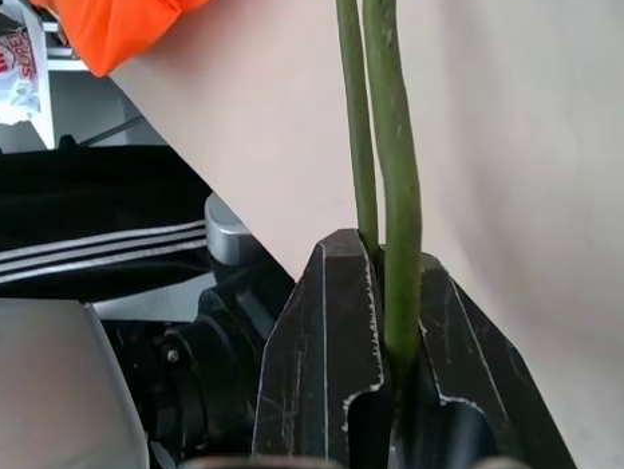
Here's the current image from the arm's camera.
Find which of the surface at (327,270) and the surface at (453,77) lies farther from the camera.
the surface at (453,77)
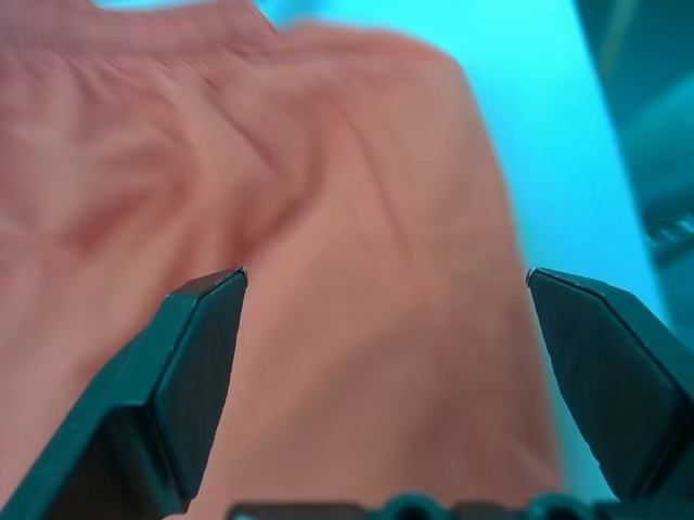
Find which of the surface at (238,236) and the surface at (659,388) lies farther from the camera.
the surface at (238,236)
